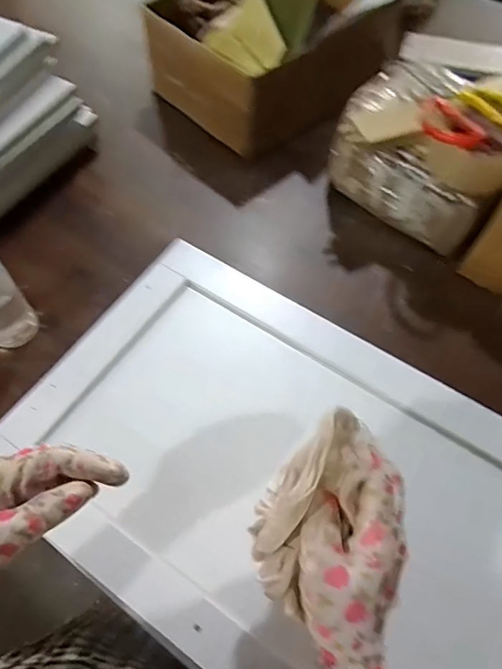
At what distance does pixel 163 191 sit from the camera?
674 millimetres

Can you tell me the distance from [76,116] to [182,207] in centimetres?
20.1

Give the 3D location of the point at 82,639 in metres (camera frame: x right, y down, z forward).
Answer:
(-0.177, 0.321, 0.428)

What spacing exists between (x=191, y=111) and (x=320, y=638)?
0.737m

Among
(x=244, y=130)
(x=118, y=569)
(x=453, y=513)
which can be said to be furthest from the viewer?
(x=244, y=130)

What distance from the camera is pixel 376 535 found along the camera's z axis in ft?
0.876

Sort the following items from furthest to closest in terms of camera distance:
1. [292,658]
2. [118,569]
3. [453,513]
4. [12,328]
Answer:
[12,328] > [453,513] > [118,569] > [292,658]

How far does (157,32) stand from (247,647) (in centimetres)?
79.0

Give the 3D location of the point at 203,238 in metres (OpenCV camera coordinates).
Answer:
(-0.069, -0.128, 0.654)

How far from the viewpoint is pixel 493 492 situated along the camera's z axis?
0.434 metres

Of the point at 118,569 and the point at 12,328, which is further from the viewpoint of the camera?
the point at 12,328

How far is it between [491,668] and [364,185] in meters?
0.559

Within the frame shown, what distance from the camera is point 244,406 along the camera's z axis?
1.616ft

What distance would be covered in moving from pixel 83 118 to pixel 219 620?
0.678 metres

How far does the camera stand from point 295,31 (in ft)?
2.487

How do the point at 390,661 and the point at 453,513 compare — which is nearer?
the point at 390,661

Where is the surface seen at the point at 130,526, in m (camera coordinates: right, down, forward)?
(-0.112, 0.180, 0.398)

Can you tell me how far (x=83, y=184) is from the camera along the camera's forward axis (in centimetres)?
68.0

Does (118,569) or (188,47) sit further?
(188,47)

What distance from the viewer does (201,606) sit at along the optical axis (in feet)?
1.186

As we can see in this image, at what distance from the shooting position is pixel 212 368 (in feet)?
1.678

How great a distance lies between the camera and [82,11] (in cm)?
101.3
